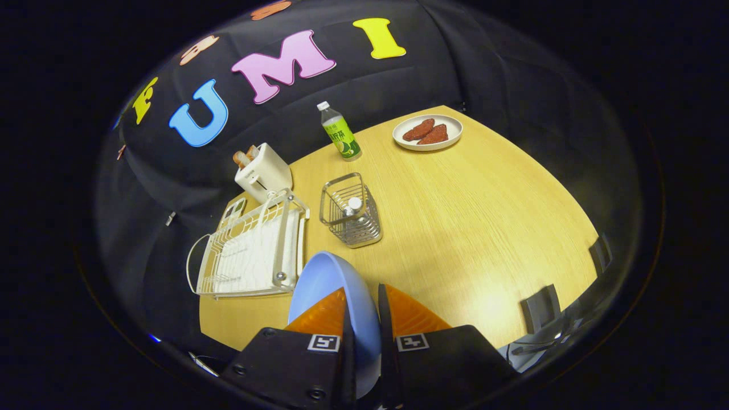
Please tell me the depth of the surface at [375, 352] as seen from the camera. 0.072 metres.
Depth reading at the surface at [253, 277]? 0.367 metres.
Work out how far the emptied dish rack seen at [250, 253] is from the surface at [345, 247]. 0.291 metres.
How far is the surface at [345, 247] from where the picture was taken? 0.345 metres.
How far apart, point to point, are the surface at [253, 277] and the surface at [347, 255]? 0.264 metres.
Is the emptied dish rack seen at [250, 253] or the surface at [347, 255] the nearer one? The surface at [347, 255].
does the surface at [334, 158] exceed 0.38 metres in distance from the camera Yes.
